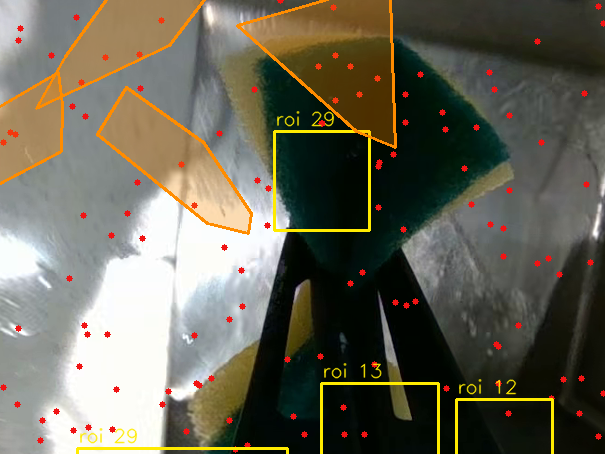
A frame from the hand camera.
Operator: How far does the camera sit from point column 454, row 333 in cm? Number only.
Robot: 66.5
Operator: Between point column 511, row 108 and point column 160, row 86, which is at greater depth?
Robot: point column 511, row 108
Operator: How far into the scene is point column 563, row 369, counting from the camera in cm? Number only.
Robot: 69.1
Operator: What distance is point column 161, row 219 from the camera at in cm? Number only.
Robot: 31.5
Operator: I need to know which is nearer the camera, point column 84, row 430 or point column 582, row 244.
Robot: point column 84, row 430
